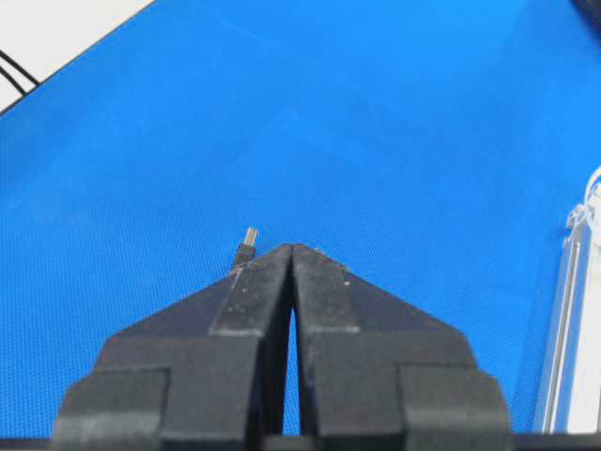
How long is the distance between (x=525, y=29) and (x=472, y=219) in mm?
219

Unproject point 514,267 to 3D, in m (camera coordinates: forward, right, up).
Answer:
(0.312, 0.111, -0.017)

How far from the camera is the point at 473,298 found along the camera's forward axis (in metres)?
0.296

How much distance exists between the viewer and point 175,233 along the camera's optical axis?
292mm

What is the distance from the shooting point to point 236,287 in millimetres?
119

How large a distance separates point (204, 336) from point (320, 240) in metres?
0.212

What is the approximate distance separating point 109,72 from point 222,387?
0.316 metres

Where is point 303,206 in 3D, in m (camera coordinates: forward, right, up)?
(0.316, 0.004, 0.014)

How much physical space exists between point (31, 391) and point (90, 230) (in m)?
0.081

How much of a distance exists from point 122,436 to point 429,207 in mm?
272

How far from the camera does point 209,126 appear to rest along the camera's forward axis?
34.2 cm

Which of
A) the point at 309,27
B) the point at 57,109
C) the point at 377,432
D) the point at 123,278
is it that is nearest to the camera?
the point at 377,432

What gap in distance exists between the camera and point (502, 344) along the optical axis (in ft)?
0.922

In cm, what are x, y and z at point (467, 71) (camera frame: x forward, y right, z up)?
(41.7, 11.7, 11.1)

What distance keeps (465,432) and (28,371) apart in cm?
20.5

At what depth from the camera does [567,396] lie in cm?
24.9

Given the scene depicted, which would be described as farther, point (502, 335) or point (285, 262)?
point (502, 335)

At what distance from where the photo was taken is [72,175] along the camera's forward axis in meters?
0.304

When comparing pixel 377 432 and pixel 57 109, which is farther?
pixel 57 109

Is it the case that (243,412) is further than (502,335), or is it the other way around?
(502,335)

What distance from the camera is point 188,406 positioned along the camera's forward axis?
0.078m

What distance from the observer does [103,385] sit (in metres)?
0.080

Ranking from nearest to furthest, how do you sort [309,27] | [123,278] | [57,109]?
[123,278], [57,109], [309,27]
